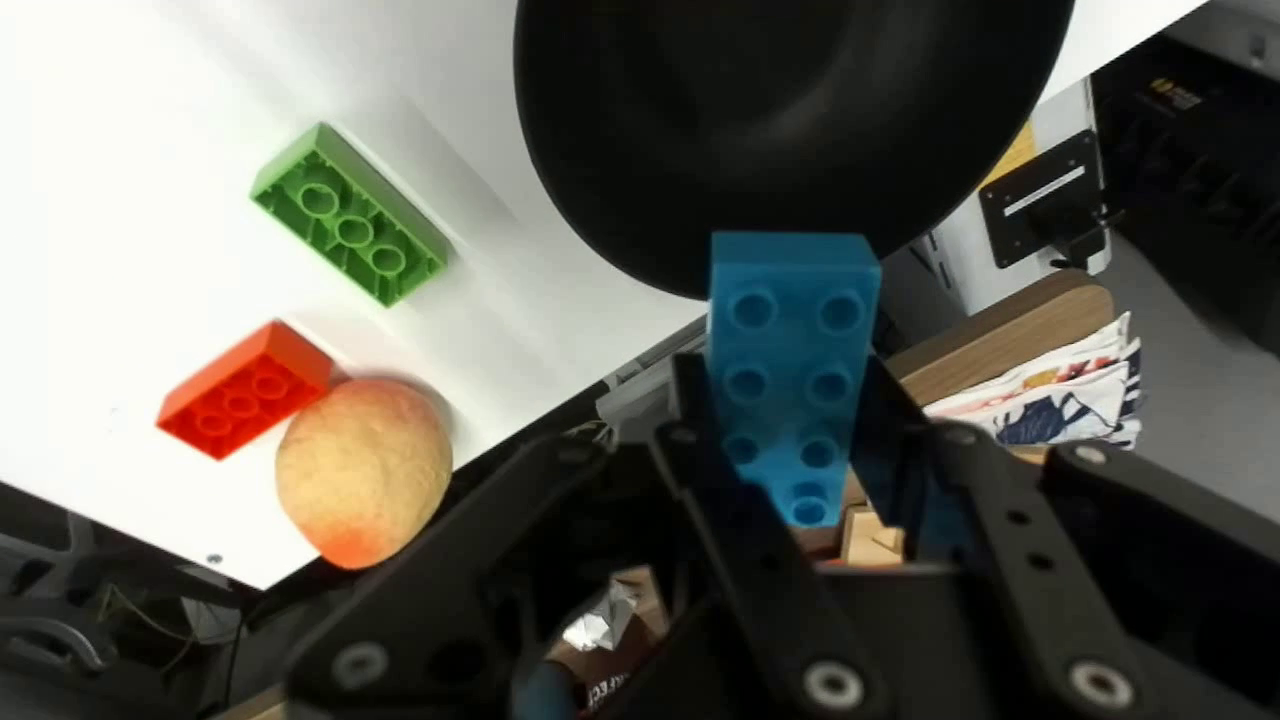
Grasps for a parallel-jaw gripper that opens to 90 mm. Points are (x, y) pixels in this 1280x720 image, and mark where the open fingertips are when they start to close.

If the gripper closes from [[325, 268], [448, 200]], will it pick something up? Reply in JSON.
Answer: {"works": true}

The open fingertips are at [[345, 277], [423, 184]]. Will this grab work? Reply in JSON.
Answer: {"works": true}

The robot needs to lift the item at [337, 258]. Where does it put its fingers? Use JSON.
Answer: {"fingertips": [[233, 138], [425, 291]]}

